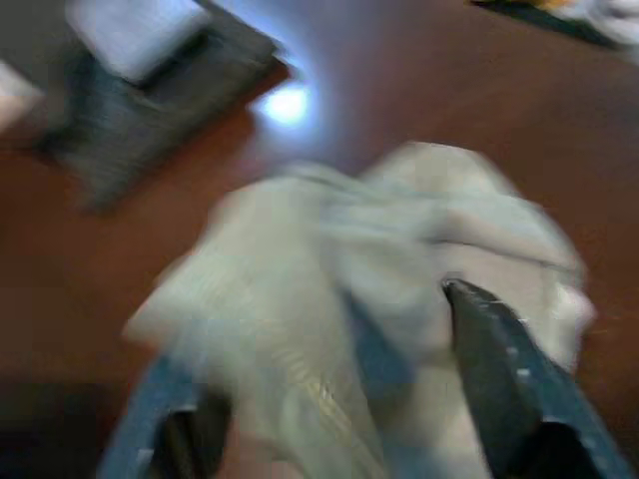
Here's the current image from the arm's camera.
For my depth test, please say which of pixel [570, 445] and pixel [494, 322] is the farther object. Pixel [494, 322], by depth.
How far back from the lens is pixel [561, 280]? Close to 13.8cm.
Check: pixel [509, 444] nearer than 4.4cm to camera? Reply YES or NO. NO.
